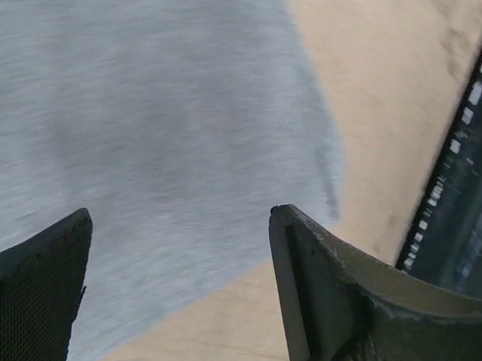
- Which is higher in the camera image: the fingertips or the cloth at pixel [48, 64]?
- the cloth at pixel [48, 64]
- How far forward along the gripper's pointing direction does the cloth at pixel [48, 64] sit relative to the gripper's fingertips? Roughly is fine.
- approximately 5 cm
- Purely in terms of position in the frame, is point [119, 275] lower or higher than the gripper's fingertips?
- lower
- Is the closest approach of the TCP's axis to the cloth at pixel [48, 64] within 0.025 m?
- no
